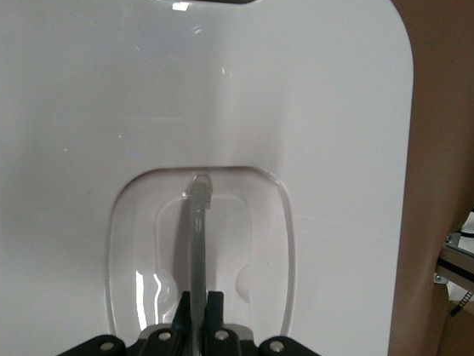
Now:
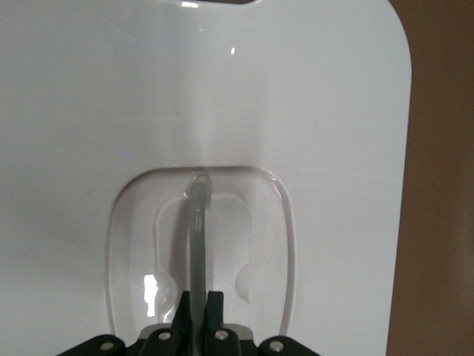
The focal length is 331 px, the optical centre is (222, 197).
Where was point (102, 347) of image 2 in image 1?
on the gripper
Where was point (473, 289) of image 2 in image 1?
[400, 324]
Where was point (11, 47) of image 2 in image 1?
out of view
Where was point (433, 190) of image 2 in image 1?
hidden
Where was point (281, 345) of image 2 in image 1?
on the gripper
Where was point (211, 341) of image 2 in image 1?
on the gripper
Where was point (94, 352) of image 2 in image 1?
on the gripper
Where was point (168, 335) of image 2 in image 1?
on the gripper
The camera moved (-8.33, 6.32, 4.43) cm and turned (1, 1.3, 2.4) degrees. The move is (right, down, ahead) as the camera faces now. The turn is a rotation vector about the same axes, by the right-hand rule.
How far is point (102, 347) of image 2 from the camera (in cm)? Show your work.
Match in image 1: it moves with the camera, so can't triangulate
Estimated depth ≈ 10.9 cm
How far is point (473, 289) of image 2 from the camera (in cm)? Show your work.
Match in image 1: (400, 324)
Lens distortion: small
Without the rotation = (400, 324) rotated by (-1, -1.3, -2.4) degrees = (397, 322)
Parallax in x = 397 - 473 = -76 px
Pixels from centre = 397 - 222 = 175 px
Depth = (focal length · move right - pixels from centre · move ahead) / parallax = (331 · (-8.33) - 175 · 4.43) / (-76) = (-2757.23 - 775.25) / (-76) = -3532.48 / (-76) = 46.5 cm
